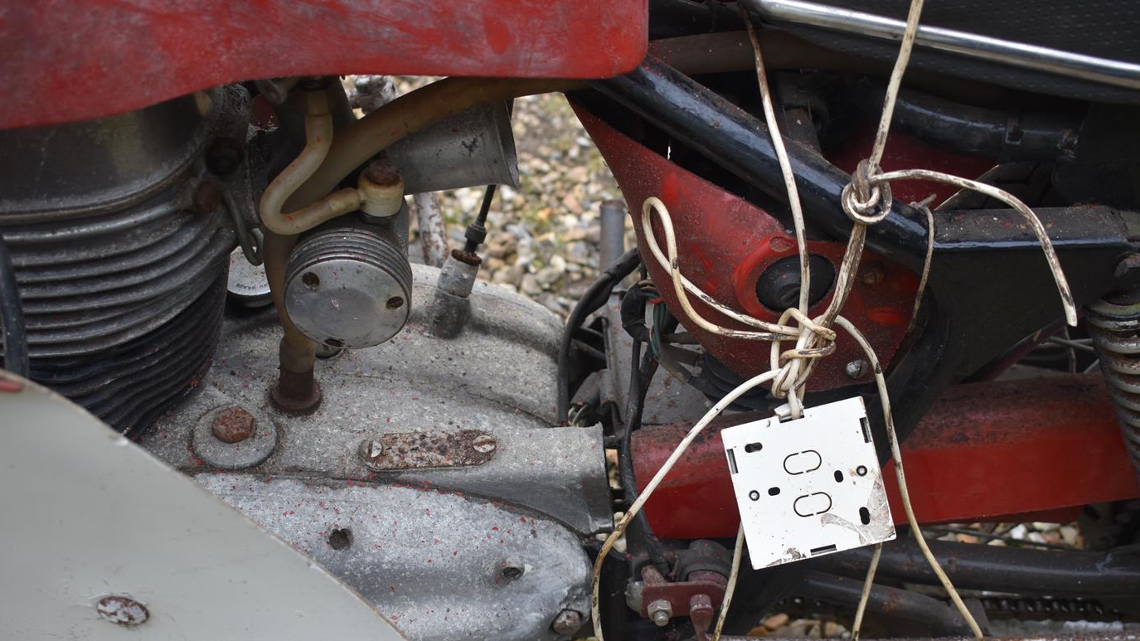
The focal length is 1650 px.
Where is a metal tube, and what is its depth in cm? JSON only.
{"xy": [1022, 568], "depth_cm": 111.1}
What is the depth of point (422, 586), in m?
1.035
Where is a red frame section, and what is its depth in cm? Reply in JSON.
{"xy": [939, 459], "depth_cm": 105.9}
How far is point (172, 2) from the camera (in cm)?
82.3
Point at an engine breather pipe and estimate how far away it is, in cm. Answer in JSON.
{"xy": [413, 122], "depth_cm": 94.5}
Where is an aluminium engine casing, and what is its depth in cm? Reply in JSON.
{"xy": [417, 477], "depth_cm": 104.8}
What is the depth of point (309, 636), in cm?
91.4
